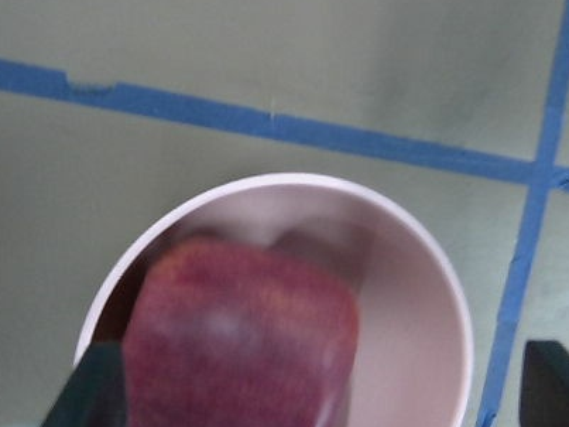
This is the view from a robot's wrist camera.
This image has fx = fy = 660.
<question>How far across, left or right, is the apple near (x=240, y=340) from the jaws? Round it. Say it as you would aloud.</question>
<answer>left two centimetres</answer>
